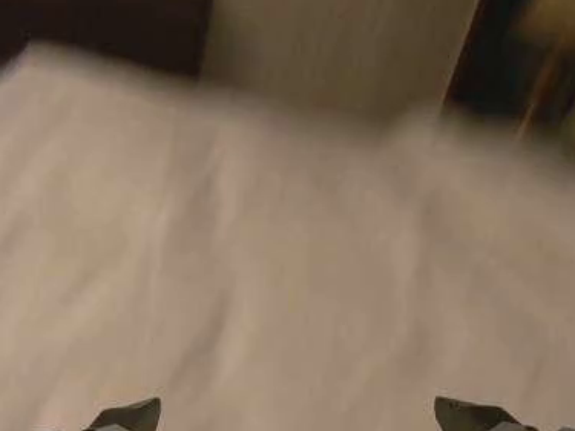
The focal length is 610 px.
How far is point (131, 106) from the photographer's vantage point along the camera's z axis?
1.35 meters

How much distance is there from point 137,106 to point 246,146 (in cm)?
28.0

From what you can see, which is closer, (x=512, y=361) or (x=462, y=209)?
(x=512, y=361)

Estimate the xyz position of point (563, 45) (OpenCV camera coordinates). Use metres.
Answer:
(1.076, -0.660, 2.457)

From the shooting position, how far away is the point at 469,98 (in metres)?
3.58

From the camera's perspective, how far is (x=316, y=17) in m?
3.49

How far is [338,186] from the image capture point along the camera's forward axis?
3.901 ft

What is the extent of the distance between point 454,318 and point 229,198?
0.41m

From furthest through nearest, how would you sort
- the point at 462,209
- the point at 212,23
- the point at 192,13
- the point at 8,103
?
the point at 212,23, the point at 192,13, the point at 462,209, the point at 8,103

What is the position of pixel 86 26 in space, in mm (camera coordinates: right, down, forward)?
(-926, -866, 2838)

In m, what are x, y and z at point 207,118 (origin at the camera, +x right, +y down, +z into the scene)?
(-0.184, -0.220, 1.413)

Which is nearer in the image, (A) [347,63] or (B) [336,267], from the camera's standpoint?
(B) [336,267]

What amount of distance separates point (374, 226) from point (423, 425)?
18.71 inches

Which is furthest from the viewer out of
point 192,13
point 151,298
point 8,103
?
point 192,13

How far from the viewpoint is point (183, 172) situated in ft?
3.38

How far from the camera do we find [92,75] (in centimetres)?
153.5

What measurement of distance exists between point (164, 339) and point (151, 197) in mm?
355

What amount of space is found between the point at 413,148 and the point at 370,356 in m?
1.10

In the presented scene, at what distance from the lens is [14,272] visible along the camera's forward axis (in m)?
0.63

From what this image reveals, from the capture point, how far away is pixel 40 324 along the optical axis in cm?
56.3

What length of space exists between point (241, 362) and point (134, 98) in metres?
0.96

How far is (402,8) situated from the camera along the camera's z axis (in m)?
3.55

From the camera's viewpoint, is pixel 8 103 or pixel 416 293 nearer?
pixel 416 293
